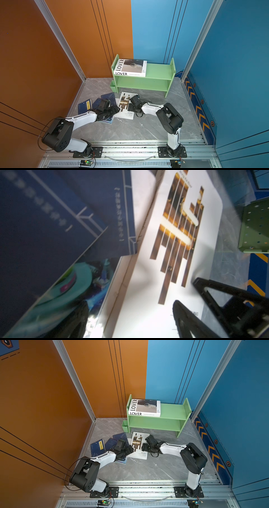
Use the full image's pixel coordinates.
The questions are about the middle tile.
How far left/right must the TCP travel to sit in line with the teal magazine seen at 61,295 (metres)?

I'd say 0.062 metres left.

